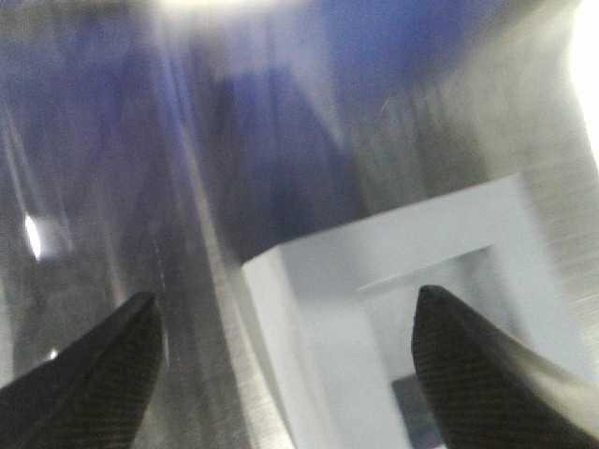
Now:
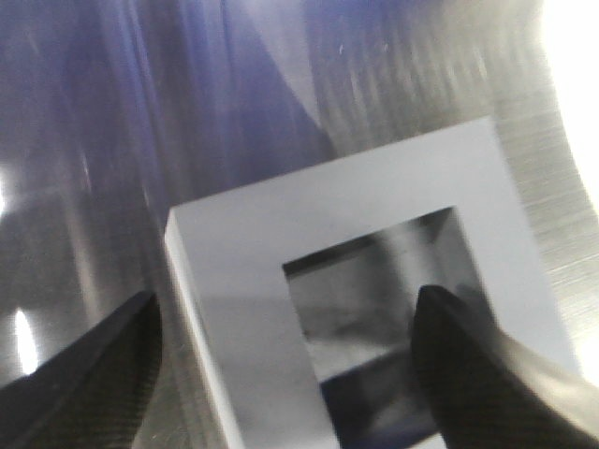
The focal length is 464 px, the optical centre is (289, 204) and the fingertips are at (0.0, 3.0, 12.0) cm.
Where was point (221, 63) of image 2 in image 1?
[267, 124]
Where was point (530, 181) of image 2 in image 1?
[555, 220]
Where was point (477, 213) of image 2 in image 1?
[510, 252]
